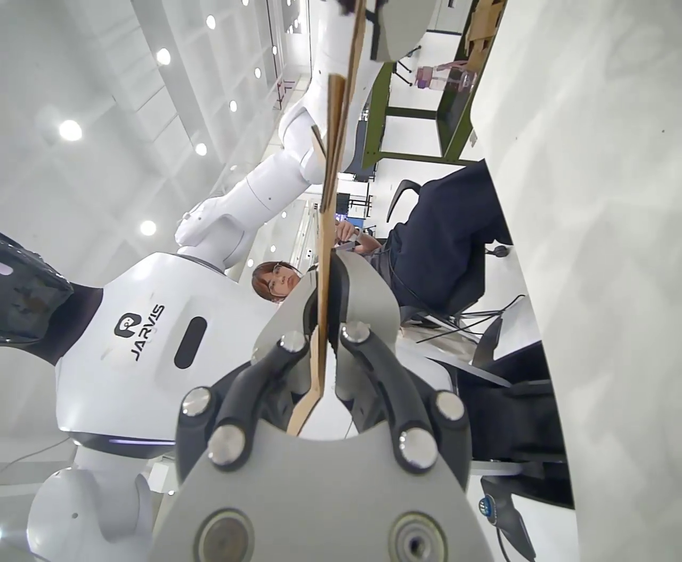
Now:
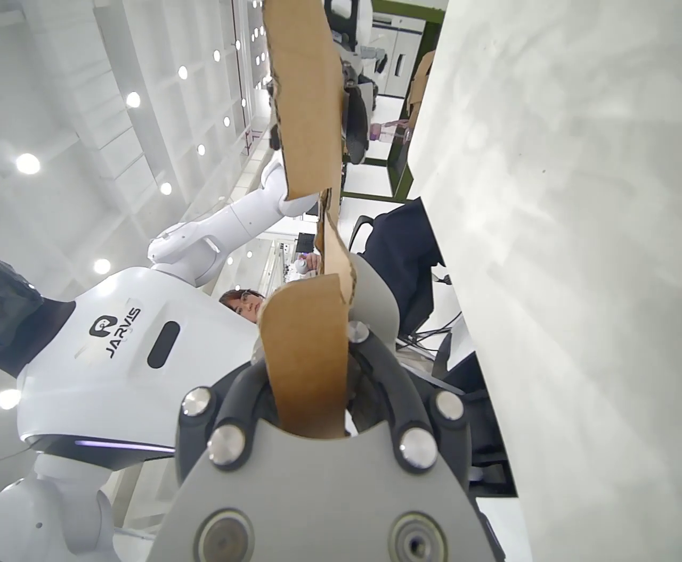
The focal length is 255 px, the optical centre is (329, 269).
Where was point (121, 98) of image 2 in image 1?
[151, 56]
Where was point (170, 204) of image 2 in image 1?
[206, 164]
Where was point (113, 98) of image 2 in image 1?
[144, 57]
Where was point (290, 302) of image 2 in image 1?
moved
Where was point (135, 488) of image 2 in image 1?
hidden
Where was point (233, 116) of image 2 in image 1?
[263, 66]
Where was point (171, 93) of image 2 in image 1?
[201, 46]
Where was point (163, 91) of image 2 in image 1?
[192, 44]
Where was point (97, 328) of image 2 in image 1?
[121, 327]
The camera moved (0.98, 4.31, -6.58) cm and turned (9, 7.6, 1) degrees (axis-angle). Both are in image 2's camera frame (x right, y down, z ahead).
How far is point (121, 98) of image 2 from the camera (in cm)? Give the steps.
In image 1: (151, 56)
Lens distortion: too large to triangulate
Depth ≈ 383.1 cm
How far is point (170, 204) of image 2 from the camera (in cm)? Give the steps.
In image 1: (206, 164)
Lens distortion: small
With the camera's turn undone = (206, 164) rotated by (-9, -7.6, -1) degrees = (167, 205)
Parallax in x = 167 − 170 = -3 px, too small to triangulate
Depth ≈ 499.6 cm
